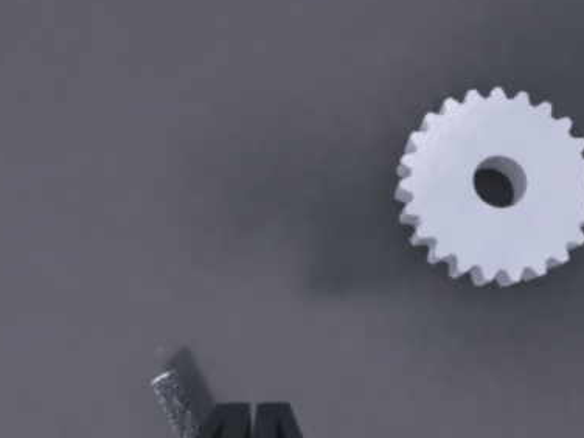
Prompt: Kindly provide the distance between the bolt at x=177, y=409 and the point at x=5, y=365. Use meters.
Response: 0.042 meters.

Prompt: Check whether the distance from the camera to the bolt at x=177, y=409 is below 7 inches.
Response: Yes.

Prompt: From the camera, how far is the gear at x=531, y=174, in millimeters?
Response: 148 millimeters.

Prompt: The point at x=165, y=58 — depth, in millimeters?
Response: 168 millimeters.

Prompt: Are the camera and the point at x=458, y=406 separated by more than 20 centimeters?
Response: No.

